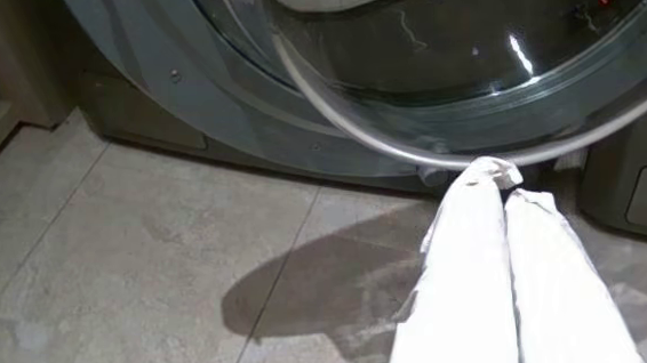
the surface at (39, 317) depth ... 1032 millimeters
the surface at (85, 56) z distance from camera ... 1078 millimeters
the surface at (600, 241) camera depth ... 993 millimeters
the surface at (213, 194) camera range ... 1138 millimeters
